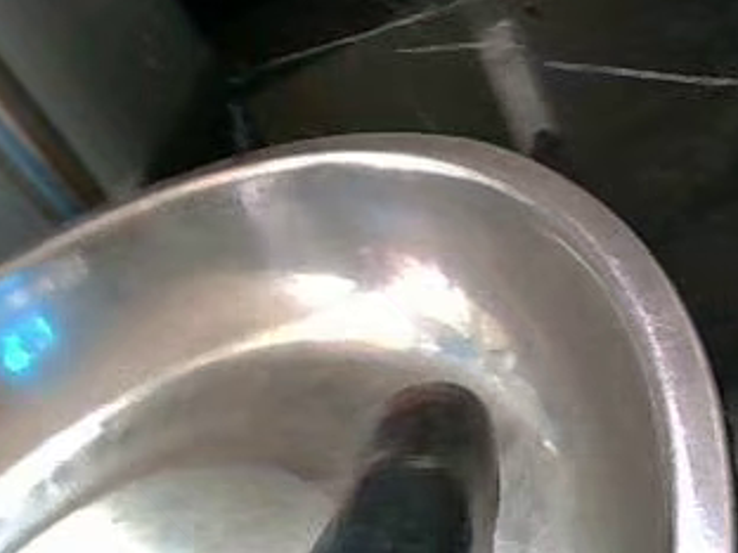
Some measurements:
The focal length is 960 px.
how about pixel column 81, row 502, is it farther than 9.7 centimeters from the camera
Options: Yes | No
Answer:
Yes
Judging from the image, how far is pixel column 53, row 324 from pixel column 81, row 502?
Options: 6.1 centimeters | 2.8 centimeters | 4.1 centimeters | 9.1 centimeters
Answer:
4.1 centimeters
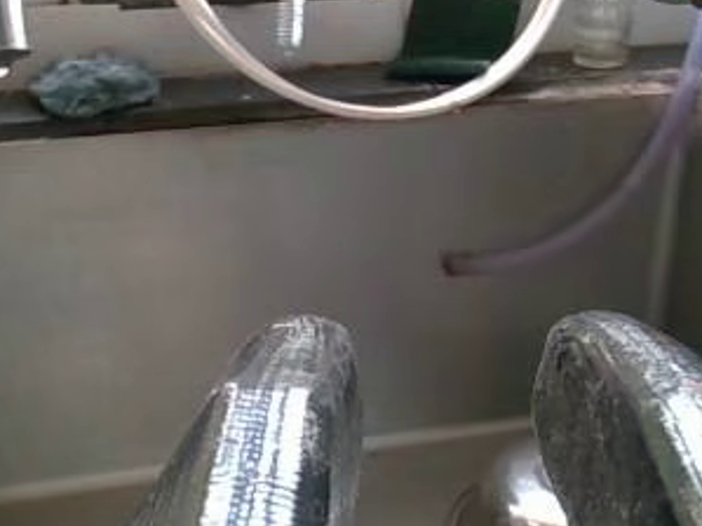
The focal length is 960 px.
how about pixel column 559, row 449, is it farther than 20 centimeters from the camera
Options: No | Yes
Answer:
No
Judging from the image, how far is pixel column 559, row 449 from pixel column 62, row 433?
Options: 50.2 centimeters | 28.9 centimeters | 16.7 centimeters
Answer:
50.2 centimeters
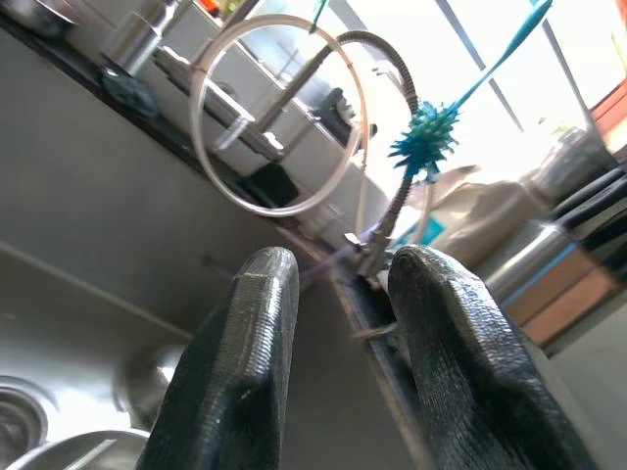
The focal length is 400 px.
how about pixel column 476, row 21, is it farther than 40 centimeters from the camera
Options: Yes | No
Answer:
Yes
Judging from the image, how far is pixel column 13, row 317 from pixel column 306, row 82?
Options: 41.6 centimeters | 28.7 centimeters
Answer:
41.6 centimeters
